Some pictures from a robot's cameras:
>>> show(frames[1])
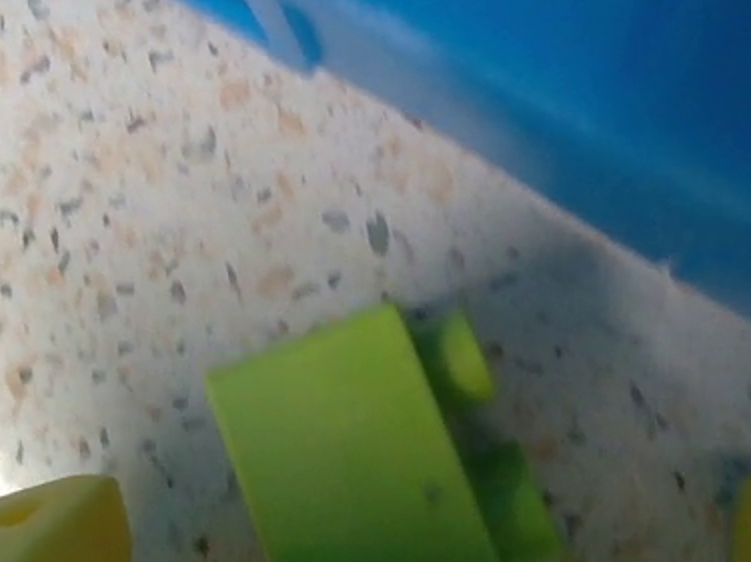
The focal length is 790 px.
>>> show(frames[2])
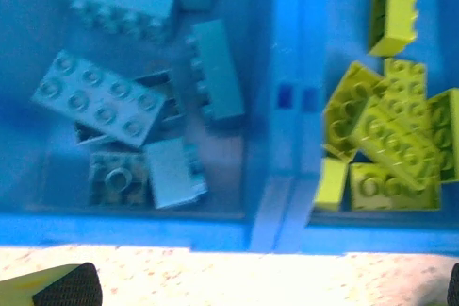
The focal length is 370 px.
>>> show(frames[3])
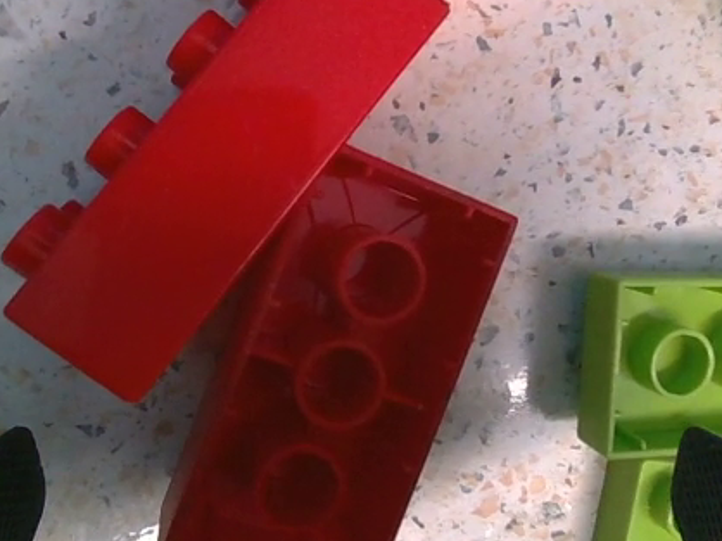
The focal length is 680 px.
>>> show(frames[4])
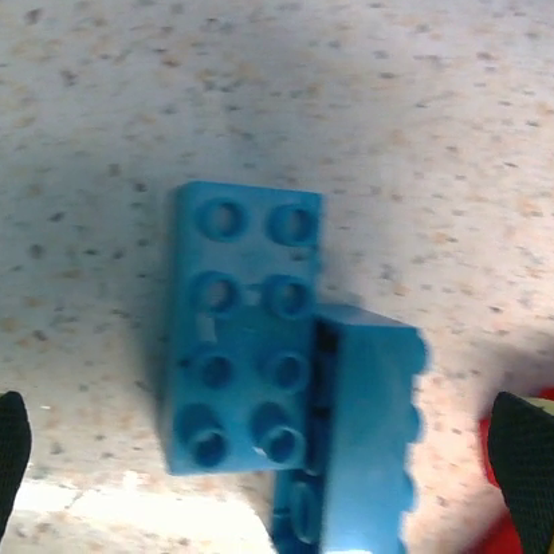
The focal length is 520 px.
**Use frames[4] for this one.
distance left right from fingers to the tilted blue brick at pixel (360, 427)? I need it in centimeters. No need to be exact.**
right: 2

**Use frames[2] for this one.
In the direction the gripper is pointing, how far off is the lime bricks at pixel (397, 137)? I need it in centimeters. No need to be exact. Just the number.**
15

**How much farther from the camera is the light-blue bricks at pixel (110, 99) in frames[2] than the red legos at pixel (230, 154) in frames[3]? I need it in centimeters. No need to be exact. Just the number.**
12

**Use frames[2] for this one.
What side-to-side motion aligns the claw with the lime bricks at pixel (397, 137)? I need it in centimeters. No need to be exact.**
right: 8

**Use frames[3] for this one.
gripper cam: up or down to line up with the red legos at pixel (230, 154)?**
up

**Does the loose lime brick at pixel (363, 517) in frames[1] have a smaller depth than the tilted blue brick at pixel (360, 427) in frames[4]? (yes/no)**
yes

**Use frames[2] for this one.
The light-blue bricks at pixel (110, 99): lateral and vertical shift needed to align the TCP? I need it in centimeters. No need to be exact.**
left: 9, up: 1

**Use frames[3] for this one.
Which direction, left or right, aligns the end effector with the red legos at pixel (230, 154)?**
left

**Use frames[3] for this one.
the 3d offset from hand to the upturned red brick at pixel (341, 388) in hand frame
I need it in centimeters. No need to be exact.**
left: 0, up: 1, forward: 1

